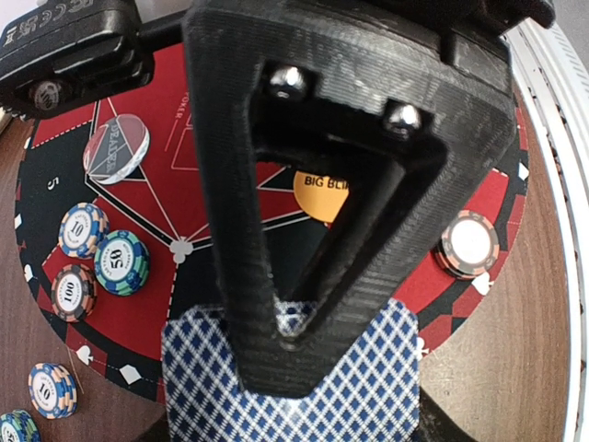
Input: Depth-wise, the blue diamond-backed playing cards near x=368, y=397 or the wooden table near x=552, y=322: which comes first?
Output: The blue diamond-backed playing cards
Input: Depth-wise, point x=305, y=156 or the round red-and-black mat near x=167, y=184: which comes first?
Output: Point x=305, y=156
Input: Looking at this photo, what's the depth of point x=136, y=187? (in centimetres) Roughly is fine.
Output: 20 cm
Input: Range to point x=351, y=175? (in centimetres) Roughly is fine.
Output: 10 cm
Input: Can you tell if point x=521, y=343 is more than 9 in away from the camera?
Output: Nope
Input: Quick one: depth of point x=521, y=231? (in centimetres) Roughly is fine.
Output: 18 cm
